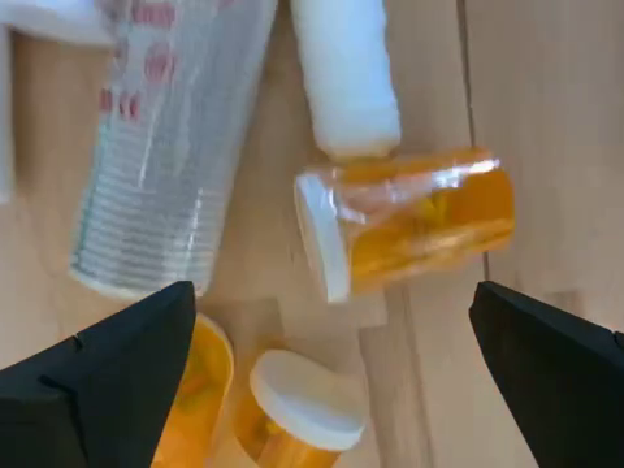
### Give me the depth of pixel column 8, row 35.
14.4 cm.

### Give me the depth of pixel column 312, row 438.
14.0 cm.

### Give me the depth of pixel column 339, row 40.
14.3 cm.

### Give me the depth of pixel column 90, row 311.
17.5 cm.

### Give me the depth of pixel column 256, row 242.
17.7 cm.

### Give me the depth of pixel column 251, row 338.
18.2 cm.

